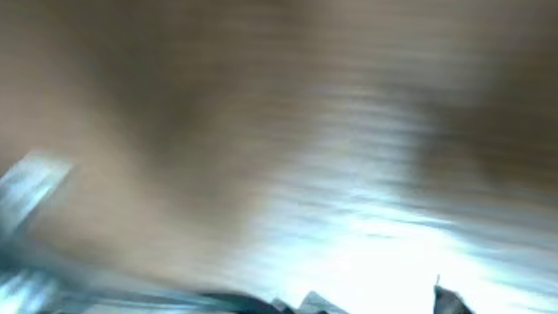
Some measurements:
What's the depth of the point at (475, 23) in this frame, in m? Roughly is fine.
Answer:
Close to 0.12 m.
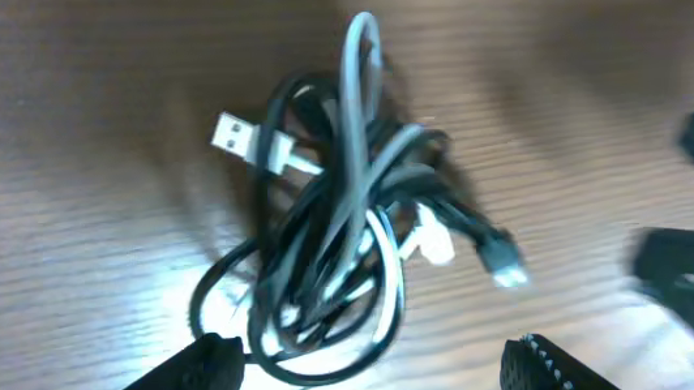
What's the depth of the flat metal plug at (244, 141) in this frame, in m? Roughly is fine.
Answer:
Close to 0.15 m.
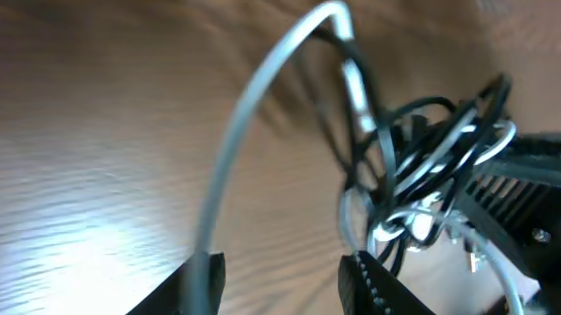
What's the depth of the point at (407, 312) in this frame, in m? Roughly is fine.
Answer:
Close to 0.06 m.
